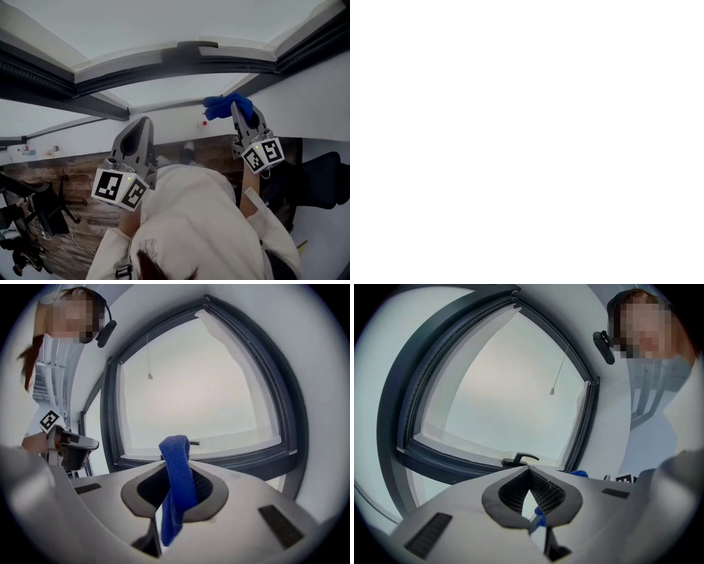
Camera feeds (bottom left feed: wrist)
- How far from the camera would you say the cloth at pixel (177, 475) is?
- Estimated at 7.5 centimeters.
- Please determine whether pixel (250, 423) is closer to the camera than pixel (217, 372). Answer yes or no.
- Yes.
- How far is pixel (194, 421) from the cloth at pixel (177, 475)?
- The distance is about 24.3 centimeters.
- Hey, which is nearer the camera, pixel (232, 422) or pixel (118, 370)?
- Pixel (232, 422) is in front.
